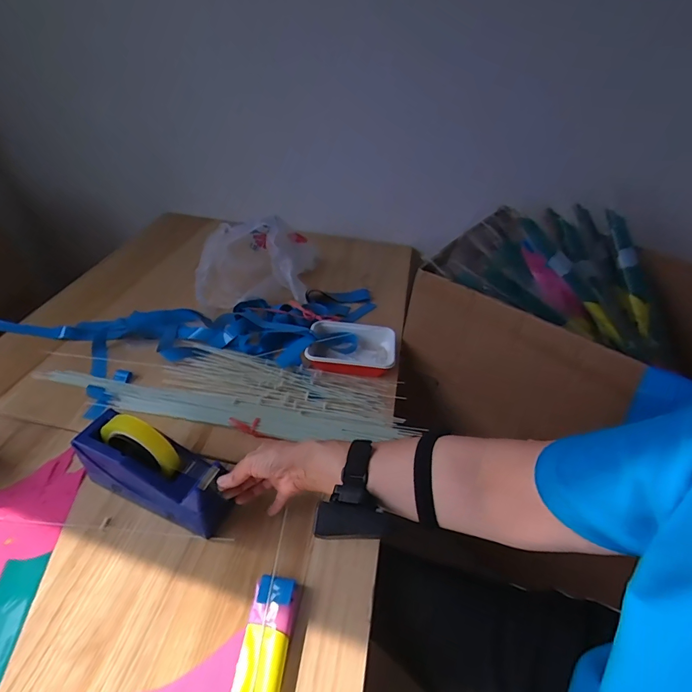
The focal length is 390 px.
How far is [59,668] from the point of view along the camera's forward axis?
41.4 cm

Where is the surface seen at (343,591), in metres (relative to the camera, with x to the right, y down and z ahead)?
(-0.003, 0.302, 0.486)

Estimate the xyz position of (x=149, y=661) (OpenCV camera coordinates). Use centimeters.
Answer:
(-21.0, 33.7, 42.1)

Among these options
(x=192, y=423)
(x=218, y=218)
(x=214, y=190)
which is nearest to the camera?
(x=192, y=423)

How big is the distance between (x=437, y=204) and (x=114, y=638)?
0.839 meters

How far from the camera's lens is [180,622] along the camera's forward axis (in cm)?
44.9

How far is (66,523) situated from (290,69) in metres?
0.768

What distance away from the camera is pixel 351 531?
0.371m

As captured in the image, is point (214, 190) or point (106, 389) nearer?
point (106, 389)

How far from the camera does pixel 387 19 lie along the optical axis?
396mm

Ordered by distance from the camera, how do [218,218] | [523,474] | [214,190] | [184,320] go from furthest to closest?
1. [218,218]
2. [214,190]
3. [184,320]
4. [523,474]

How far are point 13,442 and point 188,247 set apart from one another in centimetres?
84.7

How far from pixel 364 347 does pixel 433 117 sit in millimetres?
434

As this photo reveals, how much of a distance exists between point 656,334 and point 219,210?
1162 mm

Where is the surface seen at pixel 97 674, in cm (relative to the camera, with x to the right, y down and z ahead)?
(-25.9, 34.3, 41.1)

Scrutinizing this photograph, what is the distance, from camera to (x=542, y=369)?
0.662 metres

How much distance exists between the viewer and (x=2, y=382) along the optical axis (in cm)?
69.0

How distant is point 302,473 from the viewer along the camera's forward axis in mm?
436

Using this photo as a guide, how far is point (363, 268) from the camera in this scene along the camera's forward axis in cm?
101.1

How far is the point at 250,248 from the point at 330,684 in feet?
2.854

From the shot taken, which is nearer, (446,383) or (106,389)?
(106,389)

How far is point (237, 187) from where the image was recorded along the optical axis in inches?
42.50

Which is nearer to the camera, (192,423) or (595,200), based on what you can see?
(192,423)
